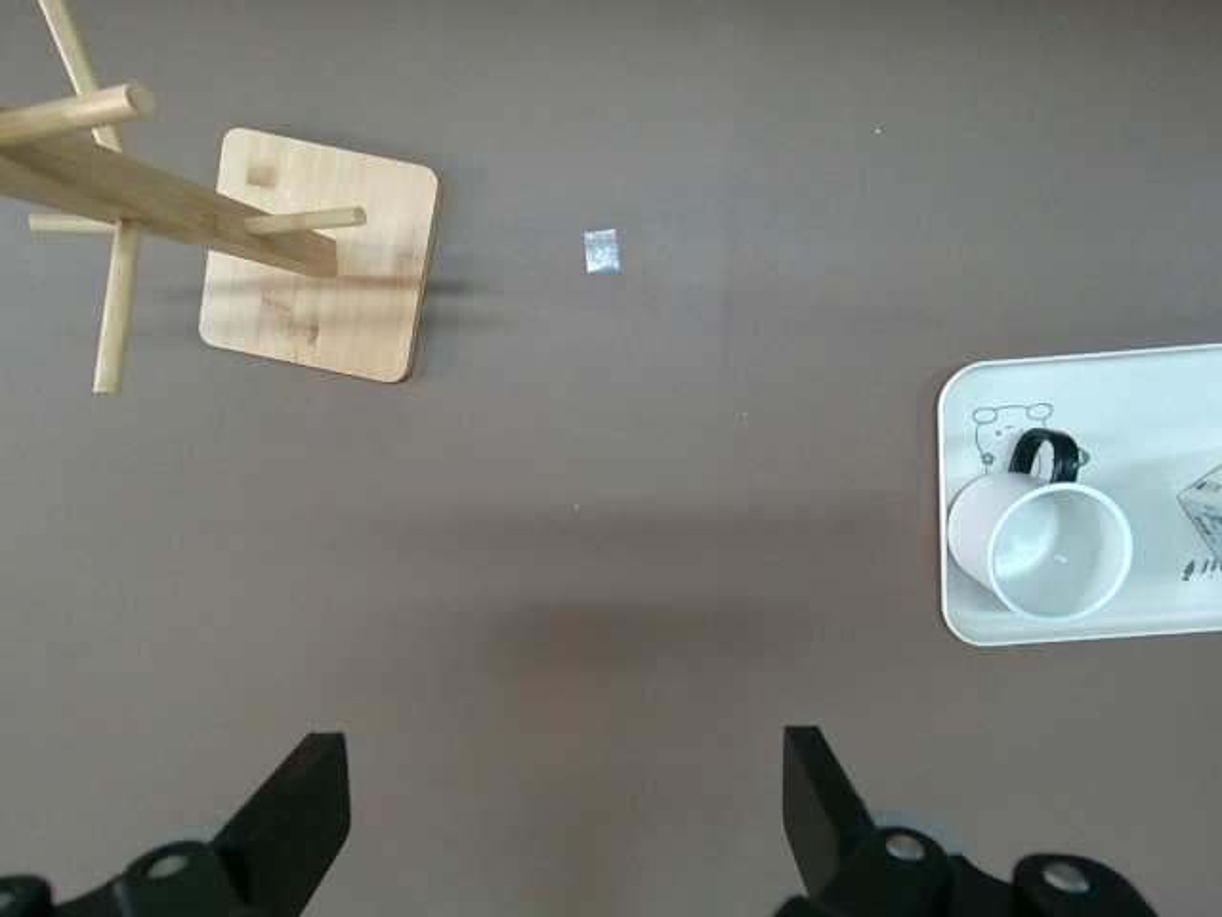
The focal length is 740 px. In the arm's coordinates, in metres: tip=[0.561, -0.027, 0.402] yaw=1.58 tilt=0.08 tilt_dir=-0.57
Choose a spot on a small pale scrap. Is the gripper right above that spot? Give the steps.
Small pale scrap: at (602, 247)
Going straight down, the gripper lands at: (625, 469)
Offset right in the picture ~ -0.014 m
Offset up in the picture ~ 0.163 m
Picture right, in the arm's axes = (cos(yaw), sin(yaw)) = (cos(1.58), sin(1.58)) = (-0.009, 1.000)
Picture up, in the arm's axes = (-sin(yaw), cos(yaw)) = (-1.000, -0.009)
Move = offset right * picture right + offset up * picture up = -0.014 * (-0.009, 1.000) + 0.163 * (-1.000, -0.009) = (-0.163, -0.015) m
New position = tip + move = (0.561, -0.027) + (-0.163, -0.015) = (0.398, -0.042) m
Length of the move = sqrt((-0.163)**2 + (-0.015)**2) = 0.164 m
Lined up (within 0.02 m)? 0.164 >= 0.02, so no
